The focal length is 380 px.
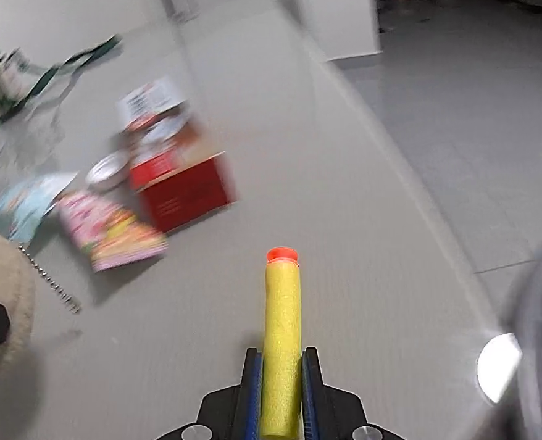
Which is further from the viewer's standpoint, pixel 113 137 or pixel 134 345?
pixel 113 137

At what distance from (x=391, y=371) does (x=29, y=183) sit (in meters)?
0.291

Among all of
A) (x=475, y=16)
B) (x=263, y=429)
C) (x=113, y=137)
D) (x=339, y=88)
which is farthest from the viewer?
(x=475, y=16)

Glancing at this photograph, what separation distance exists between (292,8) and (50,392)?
8.342ft

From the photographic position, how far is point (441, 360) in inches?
5.37

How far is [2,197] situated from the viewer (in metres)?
0.268

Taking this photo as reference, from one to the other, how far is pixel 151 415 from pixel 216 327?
0.052 metres

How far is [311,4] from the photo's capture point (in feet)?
6.588

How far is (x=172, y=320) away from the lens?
7.17 inches

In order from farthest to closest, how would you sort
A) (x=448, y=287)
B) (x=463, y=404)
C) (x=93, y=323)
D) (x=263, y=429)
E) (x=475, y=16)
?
(x=475, y=16) > (x=93, y=323) > (x=448, y=287) > (x=463, y=404) > (x=263, y=429)

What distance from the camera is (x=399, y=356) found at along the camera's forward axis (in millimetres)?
142

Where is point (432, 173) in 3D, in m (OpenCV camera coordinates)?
(0.610, -0.191, 1.351)

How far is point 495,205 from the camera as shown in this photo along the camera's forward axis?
1165 millimetres

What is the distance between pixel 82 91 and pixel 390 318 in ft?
2.155

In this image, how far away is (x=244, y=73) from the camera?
0.418 meters

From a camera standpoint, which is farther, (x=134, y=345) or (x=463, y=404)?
(x=134, y=345)

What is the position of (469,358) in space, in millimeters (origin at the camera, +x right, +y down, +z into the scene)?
(82, 55, 133)

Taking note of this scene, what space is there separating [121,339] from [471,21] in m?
3.777

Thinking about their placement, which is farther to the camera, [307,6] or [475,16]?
[475,16]

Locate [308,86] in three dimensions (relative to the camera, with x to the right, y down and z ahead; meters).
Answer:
(0.035, -0.130, 0.350)

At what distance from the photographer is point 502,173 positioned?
1.271 meters

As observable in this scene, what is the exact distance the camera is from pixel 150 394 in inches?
6.06

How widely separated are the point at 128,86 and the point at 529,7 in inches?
180.41
